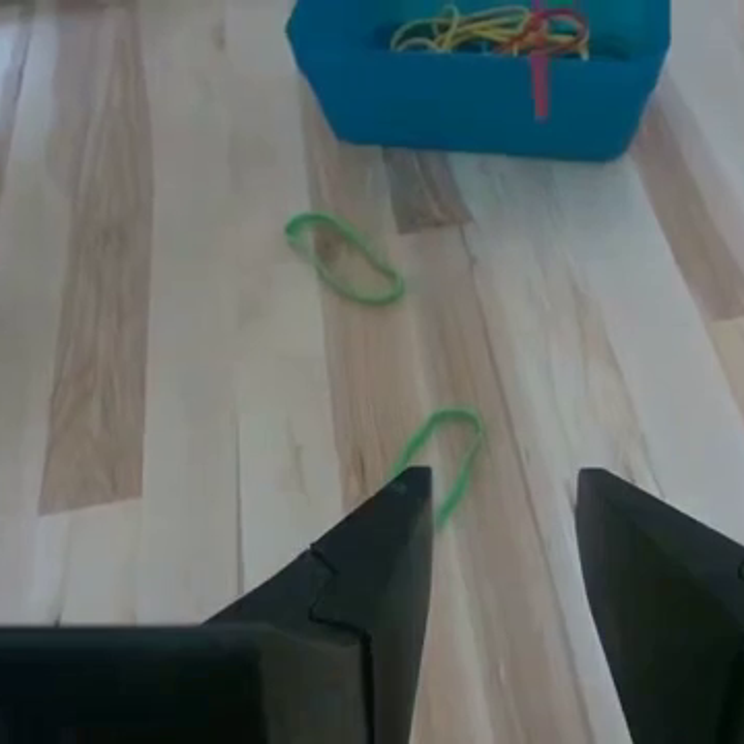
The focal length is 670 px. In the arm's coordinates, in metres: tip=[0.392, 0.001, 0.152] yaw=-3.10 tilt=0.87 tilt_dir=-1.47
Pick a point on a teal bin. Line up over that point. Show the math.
Teal bin: pixel (406, 100)
Spot straight below the gripper: (499, 636)
Gap right in the picture ≈ -0.039 m
Gap up in the picture ≈ 0.252 m
Picture right, in the arm's axes = (cos(yaw), sin(yaw)) = (cos(-3.10), sin(-3.10)) = (-0.999, -0.042)
Picture up, in the arm's axes = (-sin(yaw), cos(yaw)) = (0.042, -0.999)
Move = gap right · picture right + gap up · picture up = -0.039 · (-0.999, -0.042) + 0.252 · (0.042, -0.999) = (0.050, -0.250) m
Target = tip + move = (0.392, 0.001) + (0.050, -0.250) = (0.442, -0.249) m
Length of the move = √(0.050² + (-0.250)²) = 0.255 m
Lined up before moving (within 0.02 m)? 0.255 ≥ 0.02, so no
